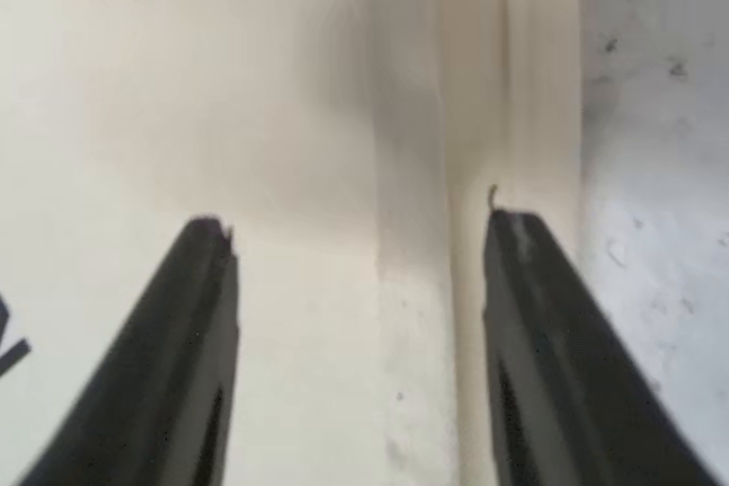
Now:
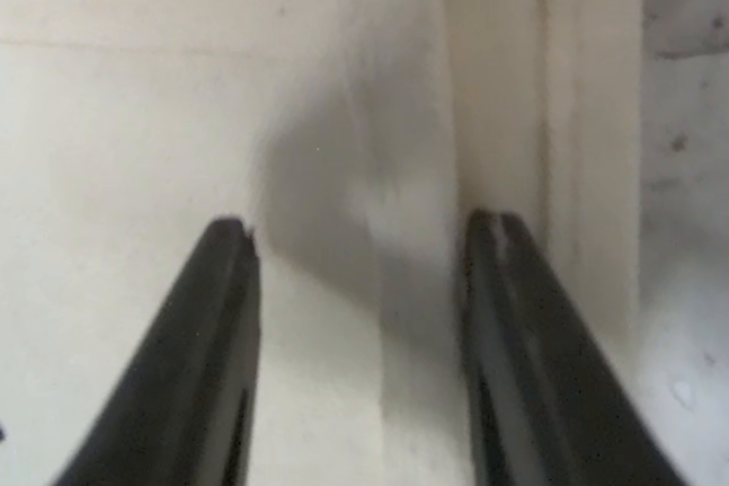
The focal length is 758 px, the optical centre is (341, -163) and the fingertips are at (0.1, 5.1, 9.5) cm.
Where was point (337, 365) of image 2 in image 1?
[339, 234]
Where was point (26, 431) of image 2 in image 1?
[52, 344]
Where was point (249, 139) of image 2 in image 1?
[268, 43]
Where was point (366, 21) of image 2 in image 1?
out of view
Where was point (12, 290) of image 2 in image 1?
[43, 212]
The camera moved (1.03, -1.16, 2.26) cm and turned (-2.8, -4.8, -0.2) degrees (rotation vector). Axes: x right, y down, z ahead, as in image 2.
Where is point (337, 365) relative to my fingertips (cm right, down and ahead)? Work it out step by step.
In image 1: (339, 234)
Lens distortion: small
With the camera's turn undone = (339, 234) rotated by (2.8, 4.8, 0.2) degrees = (401, 189)
Parallax in y = 189 - 365 = -176 px
Pixels from centre = 189 - (-163) = 352 px
Depth = (focal length * move down - pixels from centre * move ahead) / parallax = (758 * (-1.16) - 352 * 2.26) / (-176) = (-879.28 - 795.52) / (-176) = -1674.8 / (-176) = 9.5 cm
Right of the camera: about -0.1 cm
Down from the camera: about 6.2 cm
From the fingertips = (right, down, depth) - fingertips = (-0.1, 6.2, 9.5) - (0.1, 5.1, 9.5) = (-0.2, 1.1, 0.0) cm
Between the fingers? maybe
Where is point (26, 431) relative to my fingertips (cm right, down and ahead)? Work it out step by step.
In image 1: (52, 344)
Lens distortion: small
With the camera's turn undone = (52, 344) rotated by (2.8, 4.8, 0.2) degrees = (128, 278)
Parallax in y = 278 - 431 = -153 px
Pixels from centre = 278 - (-163) = 441 px
Depth = (focal length * move down - pixels from centre * move ahead) / parallax = (758 * (-1.16) - 441 * 2.26) / (-153) = (-879.28 - 996.66) / (-153) = -1875.94 / (-153) = 12.3 cm
Right of the camera: about -5.1 cm
Down from the camera: about 9.0 cm
From the fingertips = (right, down, depth) - fingertips = (-5.1, 9.0, 12.3) - (0.1, 5.1, 9.5) = (-5.2, 3.9, 2.8) cm
Between the fingers? no
